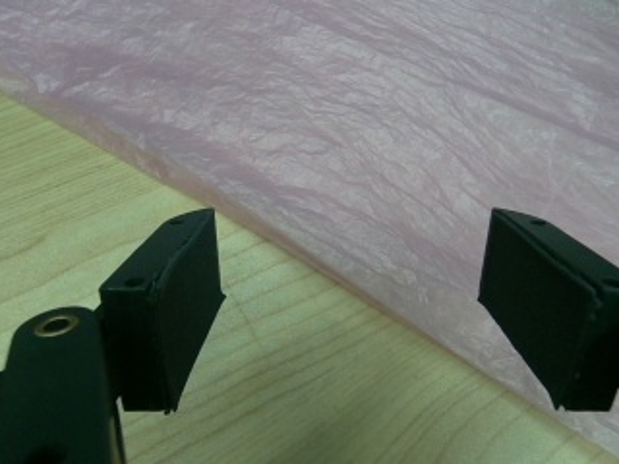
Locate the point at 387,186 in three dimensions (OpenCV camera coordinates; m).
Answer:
(0.029, -0.017, 0.157)

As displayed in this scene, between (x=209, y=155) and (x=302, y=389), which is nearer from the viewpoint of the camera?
(x=302, y=389)

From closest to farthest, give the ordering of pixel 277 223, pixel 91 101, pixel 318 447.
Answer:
1. pixel 318 447
2. pixel 277 223
3. pixel 91 101

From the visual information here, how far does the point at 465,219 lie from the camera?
0.150 metres

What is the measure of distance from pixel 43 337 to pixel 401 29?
0.200 metres

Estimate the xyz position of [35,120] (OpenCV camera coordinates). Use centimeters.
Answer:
(-11.0, -4.5, 17.0)

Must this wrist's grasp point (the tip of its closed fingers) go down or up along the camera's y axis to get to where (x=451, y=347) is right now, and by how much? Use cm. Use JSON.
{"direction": "down", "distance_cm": 2.7}

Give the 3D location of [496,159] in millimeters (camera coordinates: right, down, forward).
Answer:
(74, -29, 164)

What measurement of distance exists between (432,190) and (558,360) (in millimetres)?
94

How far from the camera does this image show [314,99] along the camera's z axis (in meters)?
0.179

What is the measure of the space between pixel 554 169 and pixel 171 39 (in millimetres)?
177

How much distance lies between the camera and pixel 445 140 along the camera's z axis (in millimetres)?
169

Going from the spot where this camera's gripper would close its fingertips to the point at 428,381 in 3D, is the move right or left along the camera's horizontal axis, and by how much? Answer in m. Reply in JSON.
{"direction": "right", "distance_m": 0.022}

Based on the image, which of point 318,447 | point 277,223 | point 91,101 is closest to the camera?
point 318,447

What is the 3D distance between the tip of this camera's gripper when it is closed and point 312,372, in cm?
3.6

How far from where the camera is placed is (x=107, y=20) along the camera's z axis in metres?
0.203

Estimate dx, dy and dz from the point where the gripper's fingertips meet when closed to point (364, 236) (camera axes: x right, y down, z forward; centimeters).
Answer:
(0.7, -0.6, 3.2)

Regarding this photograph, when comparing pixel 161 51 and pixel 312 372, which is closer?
pixel 312 372

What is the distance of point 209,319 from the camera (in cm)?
9.9

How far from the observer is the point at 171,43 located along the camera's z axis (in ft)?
0.642

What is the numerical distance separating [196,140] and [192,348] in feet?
0.334

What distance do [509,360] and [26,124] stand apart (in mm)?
196

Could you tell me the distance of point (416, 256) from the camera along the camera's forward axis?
0.466 feet

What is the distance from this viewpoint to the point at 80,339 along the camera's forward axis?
0.065m

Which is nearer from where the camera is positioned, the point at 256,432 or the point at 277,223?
the point at 256,432

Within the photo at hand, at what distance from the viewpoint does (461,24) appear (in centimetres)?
20.8

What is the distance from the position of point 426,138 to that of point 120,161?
120 mm
